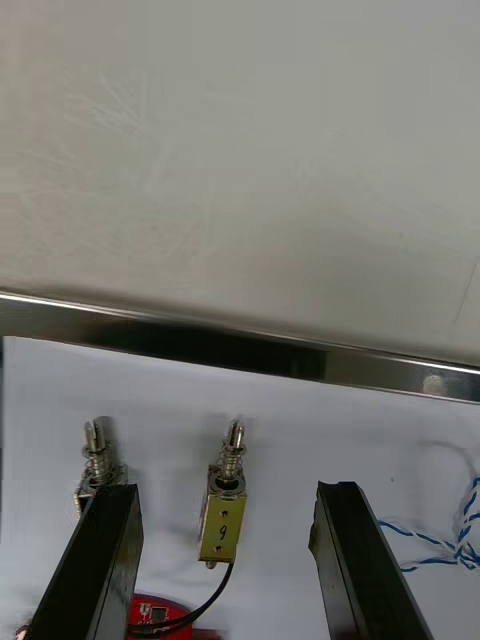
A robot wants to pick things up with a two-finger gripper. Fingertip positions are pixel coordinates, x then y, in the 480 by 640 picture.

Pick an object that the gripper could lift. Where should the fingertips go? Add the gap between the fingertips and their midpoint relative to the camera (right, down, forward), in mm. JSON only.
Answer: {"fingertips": [[173, 488], [269, 493]], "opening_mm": 36, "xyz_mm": [-3, 68, 146]}

